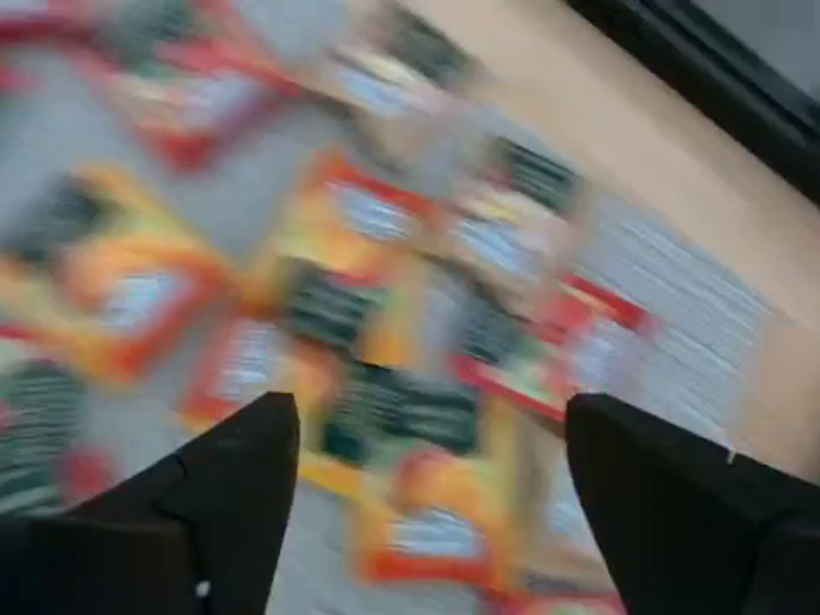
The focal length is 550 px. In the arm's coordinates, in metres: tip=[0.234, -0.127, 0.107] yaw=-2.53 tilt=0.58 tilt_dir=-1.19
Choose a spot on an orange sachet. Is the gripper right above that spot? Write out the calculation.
Orange sachet: at (393, 402)
Going straight down, the gripper lands at: (364, 415)
Offset right in the picture ≈ 0.012 m
Offset up in the picture ≈ 0.005 m
Picture right, in the arm's axes = (cos(yaw), sin(yaw)) = (cos(-2.53), sin(-2.53)) = (-0.819, -0.574)
Picture up, in the arm's axes = (-sin(yaw), cos(yaw)) = (0.574, -0.819)
Move = offset right × picture right + offset up × picture up = 0.012 × (-0.819, -0.574) + 0.005 × (0.574, -0.819) = (-0.007, -0.011) m
Goal = tip + move = (0.234, -0.127) + (-0.007, -0.011) = (0.227, -0.138) m
Distance to move = √((-0.007)² + (-0.011)²) = 0.013 m
Lined up (within 0.02 m)? 0.013 < 0.02, so yes
